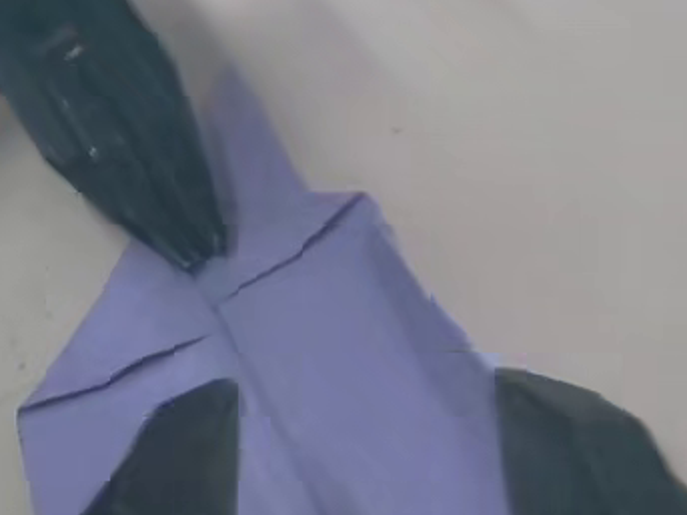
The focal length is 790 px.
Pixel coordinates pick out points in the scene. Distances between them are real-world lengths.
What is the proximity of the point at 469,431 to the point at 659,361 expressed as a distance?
0.034m

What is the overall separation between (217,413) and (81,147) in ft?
0.289

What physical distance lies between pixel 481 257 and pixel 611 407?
0.071 metres

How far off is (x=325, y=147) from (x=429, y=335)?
51 mm

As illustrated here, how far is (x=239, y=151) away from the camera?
176 millimetres

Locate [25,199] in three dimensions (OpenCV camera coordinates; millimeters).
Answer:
(-71, -13, 173)

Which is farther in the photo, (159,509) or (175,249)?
(175,249)

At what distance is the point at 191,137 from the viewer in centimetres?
16.2

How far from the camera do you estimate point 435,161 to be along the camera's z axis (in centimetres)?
16.6

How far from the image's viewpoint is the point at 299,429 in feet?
0.455

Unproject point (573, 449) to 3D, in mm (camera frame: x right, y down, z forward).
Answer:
(22, 19, 76)

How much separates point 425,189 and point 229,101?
0.054 meters

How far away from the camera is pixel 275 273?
157 mm

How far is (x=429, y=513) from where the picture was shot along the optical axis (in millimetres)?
127

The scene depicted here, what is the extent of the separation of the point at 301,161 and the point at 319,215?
0.050 feet

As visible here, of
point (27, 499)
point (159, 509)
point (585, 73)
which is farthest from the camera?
point (585, 73)

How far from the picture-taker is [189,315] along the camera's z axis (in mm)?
154

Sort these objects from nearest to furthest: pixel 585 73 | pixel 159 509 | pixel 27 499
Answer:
pixel 159 509 < pixel 27 499 < pixel 585 73

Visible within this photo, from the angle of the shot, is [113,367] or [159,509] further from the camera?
[113,367]

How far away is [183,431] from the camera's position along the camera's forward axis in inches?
3.11

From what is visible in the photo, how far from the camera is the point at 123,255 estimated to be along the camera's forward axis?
164 mm

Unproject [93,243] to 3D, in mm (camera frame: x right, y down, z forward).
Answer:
(-53, -3, 164)

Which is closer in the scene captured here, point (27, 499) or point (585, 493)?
point (585, 493)
